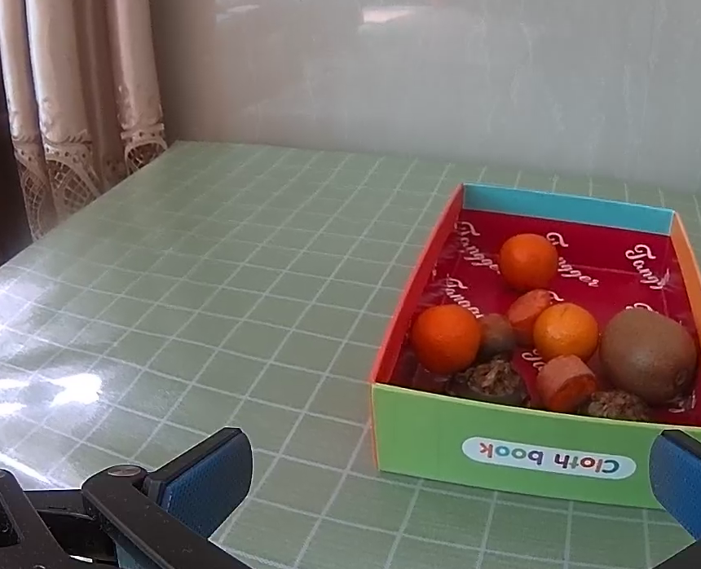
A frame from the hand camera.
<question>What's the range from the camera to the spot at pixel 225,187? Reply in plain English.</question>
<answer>About 61.2 centimetres.</answer>
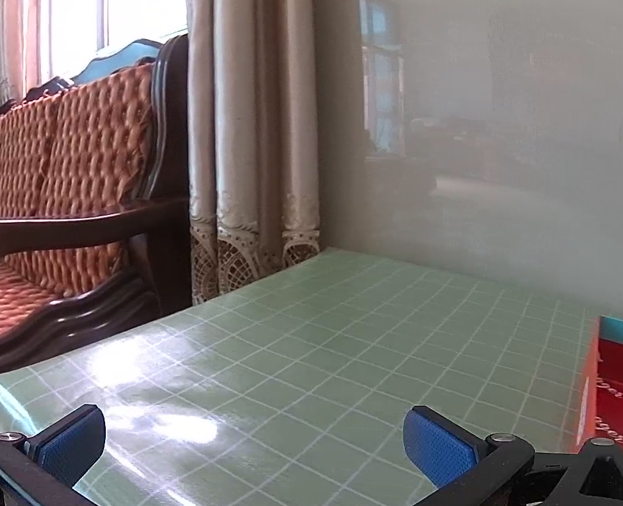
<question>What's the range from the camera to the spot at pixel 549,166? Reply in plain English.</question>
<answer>About 55.1 centimetres.</answer>
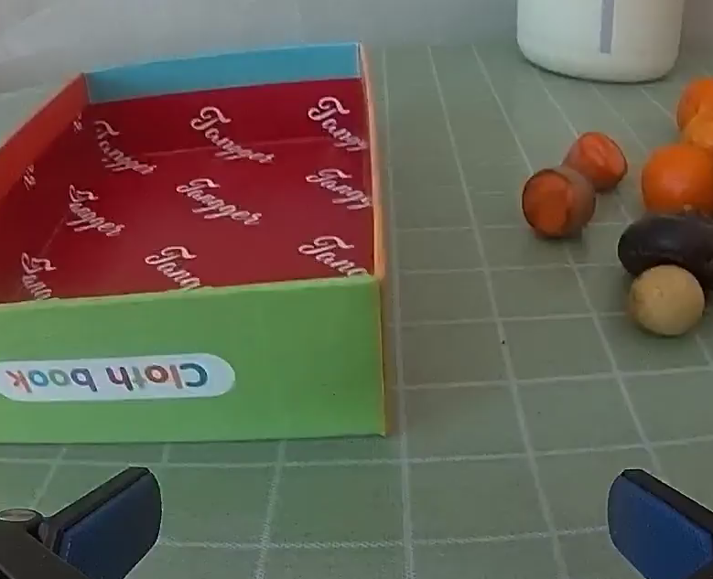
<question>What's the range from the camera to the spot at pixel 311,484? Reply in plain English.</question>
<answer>About 18.9 centimetres.</answer>
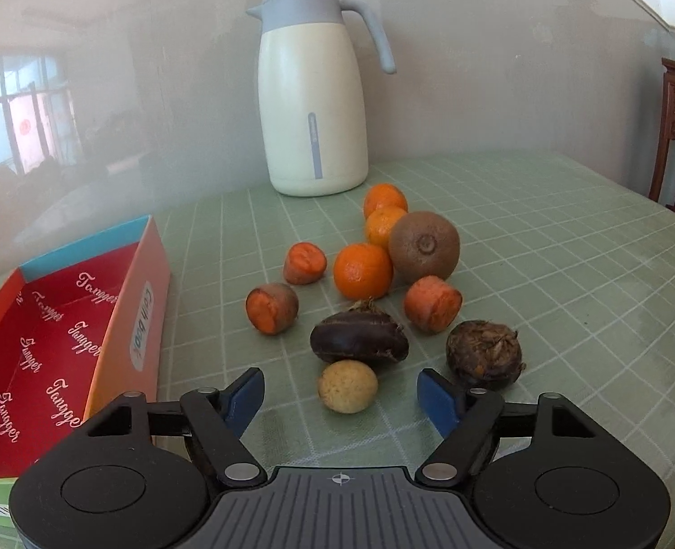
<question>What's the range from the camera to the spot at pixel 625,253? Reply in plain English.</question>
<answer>About 24.0 centimetres.</answer>
